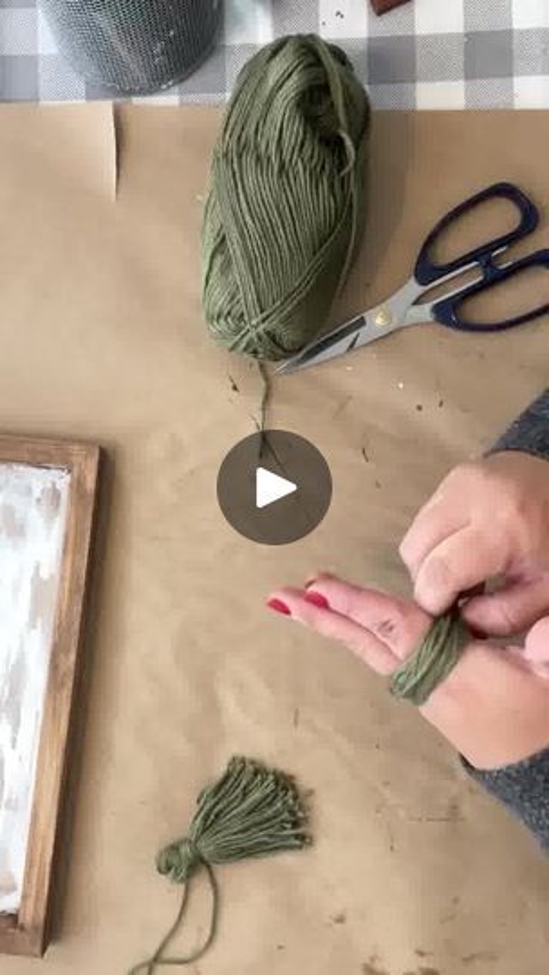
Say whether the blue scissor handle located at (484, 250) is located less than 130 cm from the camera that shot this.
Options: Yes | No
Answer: Yes
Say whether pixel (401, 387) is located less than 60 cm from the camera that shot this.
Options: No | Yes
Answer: No
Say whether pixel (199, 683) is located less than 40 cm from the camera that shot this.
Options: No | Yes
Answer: No
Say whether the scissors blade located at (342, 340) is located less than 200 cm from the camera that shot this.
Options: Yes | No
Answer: Yes
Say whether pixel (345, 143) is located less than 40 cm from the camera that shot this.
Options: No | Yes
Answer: No
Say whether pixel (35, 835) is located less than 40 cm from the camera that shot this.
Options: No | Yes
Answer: No
